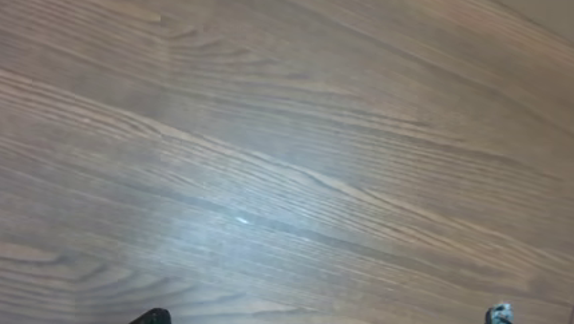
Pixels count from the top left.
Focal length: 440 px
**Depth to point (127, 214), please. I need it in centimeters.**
47.6

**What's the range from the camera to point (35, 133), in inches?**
18.5

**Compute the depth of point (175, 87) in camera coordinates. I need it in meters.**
0.518

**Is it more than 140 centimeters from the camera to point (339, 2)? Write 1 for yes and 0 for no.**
0

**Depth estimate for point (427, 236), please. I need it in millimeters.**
570

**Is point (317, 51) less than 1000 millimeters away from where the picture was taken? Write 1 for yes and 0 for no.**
1

